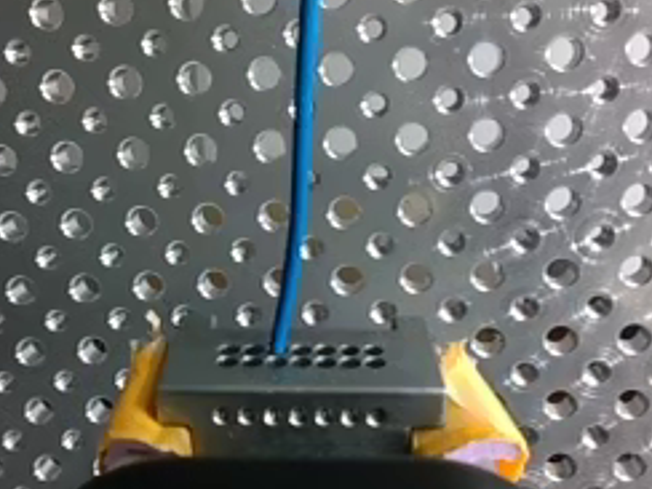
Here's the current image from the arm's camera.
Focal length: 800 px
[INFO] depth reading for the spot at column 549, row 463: 24.8 centimeters
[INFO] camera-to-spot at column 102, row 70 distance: 22.6 centimeters
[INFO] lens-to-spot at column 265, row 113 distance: 22.6 centimeters
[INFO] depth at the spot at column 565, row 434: 24.2 centimeters
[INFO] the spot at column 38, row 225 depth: 23.8 centimeters
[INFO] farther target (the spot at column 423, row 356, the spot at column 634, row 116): the spot at column 634, row 116
